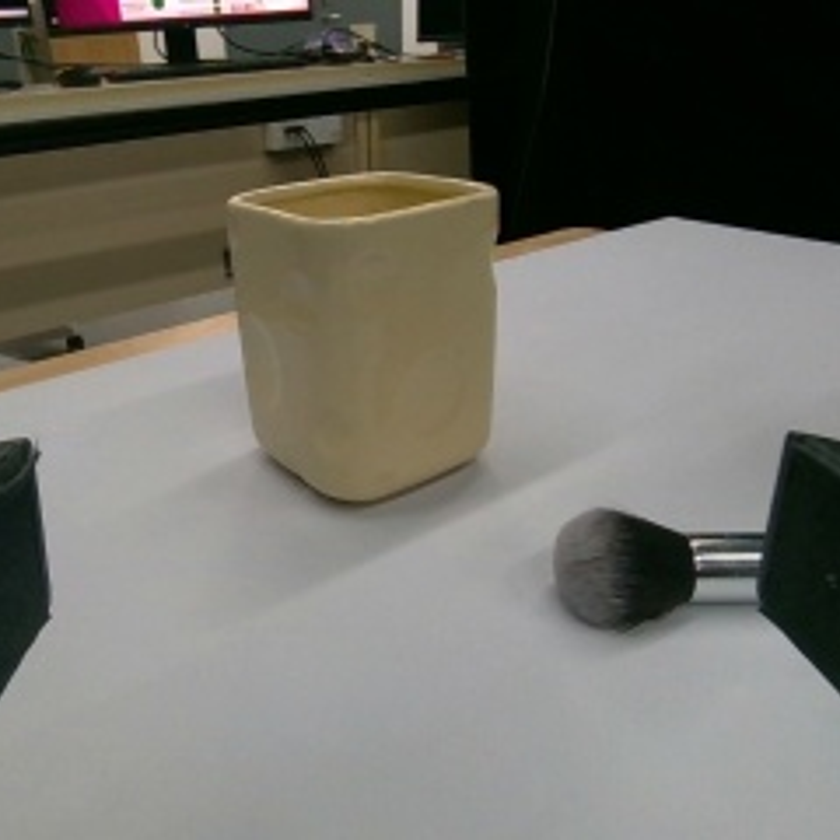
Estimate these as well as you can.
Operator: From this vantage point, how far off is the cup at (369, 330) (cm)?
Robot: The camera is 25.6 centimetres from the cup at (369, 330).
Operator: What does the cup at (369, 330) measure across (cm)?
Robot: 9.7 centimetres or so.
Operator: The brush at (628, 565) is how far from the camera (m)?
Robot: I'd estimate 0.219 metres.
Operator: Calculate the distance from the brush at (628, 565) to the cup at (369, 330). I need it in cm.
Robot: I'd say 10.9 centimetres.
